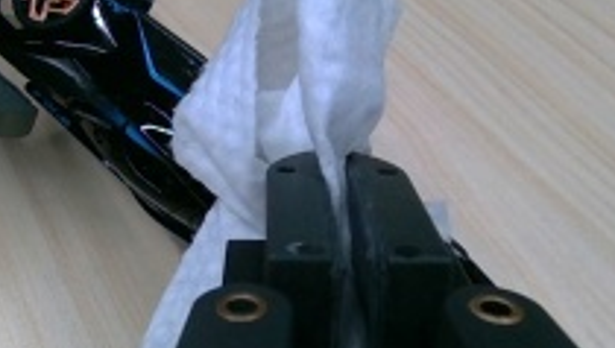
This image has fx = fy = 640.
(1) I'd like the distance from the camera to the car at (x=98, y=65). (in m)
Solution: 0.153 meters
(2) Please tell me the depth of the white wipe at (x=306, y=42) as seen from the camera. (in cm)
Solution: 10.0 centimeters
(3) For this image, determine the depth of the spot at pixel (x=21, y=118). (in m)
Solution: 0.147 meters
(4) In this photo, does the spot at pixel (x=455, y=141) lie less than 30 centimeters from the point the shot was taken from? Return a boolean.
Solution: true
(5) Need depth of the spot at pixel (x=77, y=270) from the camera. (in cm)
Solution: 17.4 centimeters
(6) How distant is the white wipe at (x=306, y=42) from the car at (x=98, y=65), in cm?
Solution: 7.4 centimeters
